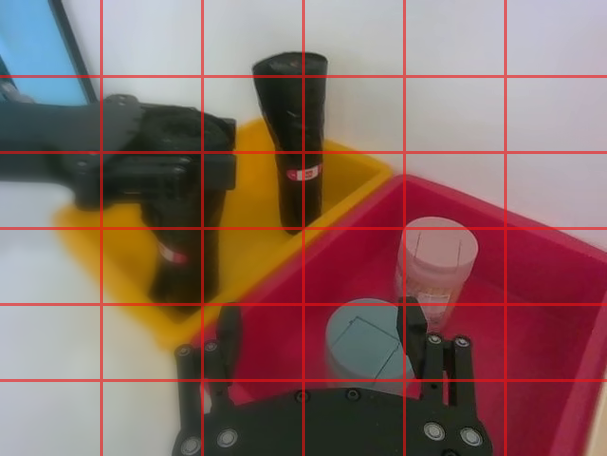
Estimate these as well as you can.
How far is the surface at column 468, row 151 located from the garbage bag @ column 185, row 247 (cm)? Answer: ~21.7 cm
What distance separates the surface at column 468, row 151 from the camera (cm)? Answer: ~28.1 cm
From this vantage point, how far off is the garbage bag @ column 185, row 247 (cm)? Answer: ~24.1 cm
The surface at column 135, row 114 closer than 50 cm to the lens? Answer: Yes
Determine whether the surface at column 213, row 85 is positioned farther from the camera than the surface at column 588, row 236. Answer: Yes
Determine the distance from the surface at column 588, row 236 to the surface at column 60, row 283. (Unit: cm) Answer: ~41.6 cm
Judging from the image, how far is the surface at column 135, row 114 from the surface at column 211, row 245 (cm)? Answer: ~9.5 cm
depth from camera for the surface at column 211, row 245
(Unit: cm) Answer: ~25.3 cm
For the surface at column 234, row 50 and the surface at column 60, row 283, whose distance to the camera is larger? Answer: The surface at column 234, row 50
